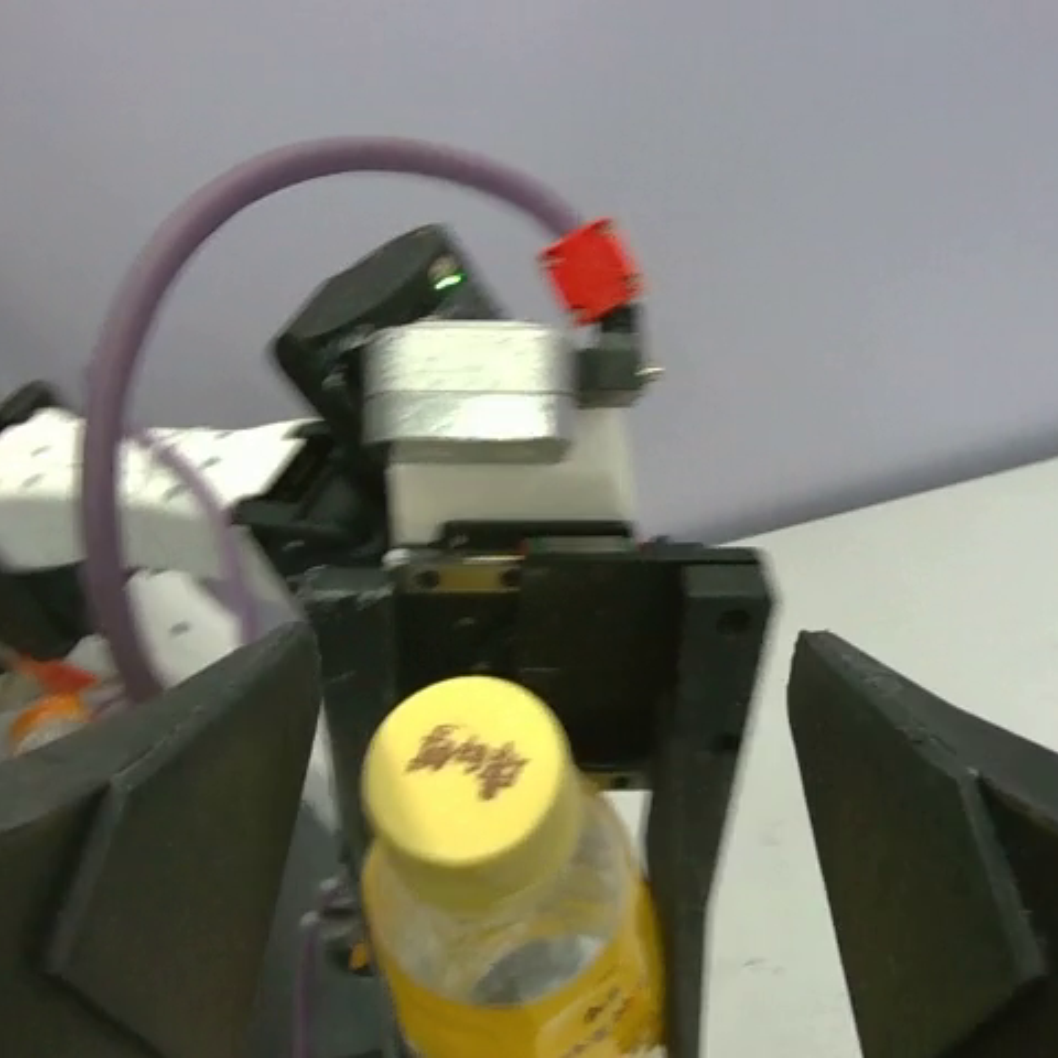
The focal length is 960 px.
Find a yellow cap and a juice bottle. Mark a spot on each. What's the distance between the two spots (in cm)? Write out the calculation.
Yellow cap: at (470, 776), depth: about 13.7 cm
Juice bottle: at (510, 913), depth: about 14.8 cm
Gap across the image: about 2.4 cm
Depth gap = 14.8 - 13.7 = 1.1 cm
Distance = sqrt(gap across the image^2 + depth gap^2) = sqrt(2.4^2 + 1.1^2) = 2.6 cm
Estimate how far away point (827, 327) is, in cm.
73.8
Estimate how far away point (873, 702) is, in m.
0.111
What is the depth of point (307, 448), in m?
0.386
